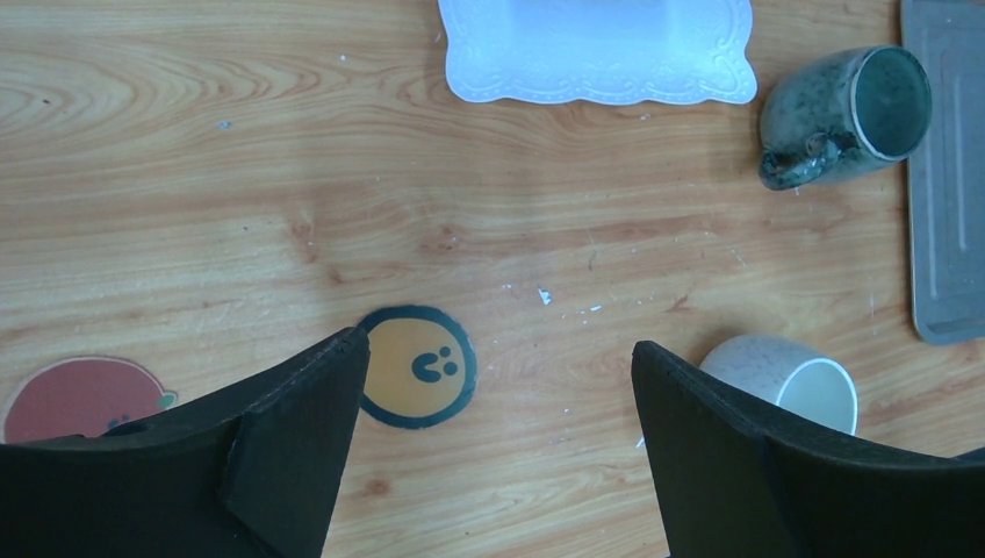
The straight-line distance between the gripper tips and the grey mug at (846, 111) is 330 mm.
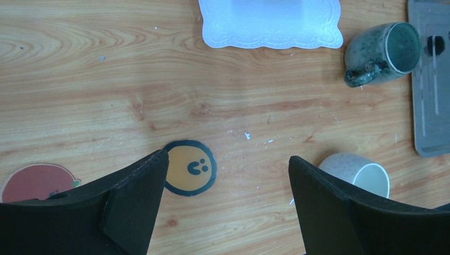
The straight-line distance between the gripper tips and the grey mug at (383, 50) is 331 mm.
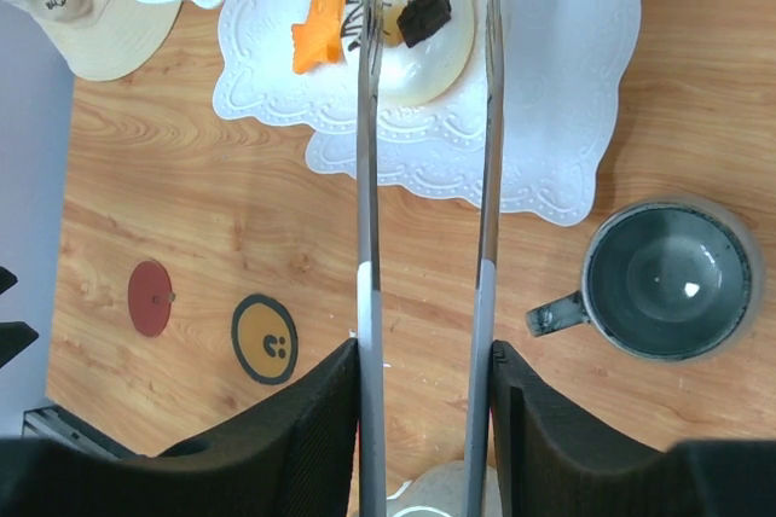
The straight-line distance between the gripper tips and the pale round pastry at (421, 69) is 151 mm.
